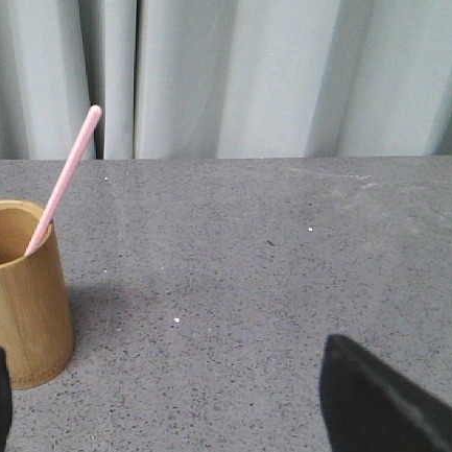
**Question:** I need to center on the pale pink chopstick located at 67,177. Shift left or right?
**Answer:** left

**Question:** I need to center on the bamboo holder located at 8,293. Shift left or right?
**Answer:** left

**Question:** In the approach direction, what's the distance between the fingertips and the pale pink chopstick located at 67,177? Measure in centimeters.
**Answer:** 24.8

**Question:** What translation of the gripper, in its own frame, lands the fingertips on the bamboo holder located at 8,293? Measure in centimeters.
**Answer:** 10.7 to the left, then 8.5 down, then 21.3 forward

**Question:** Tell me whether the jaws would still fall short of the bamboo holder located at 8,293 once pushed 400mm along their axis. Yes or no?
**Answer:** no

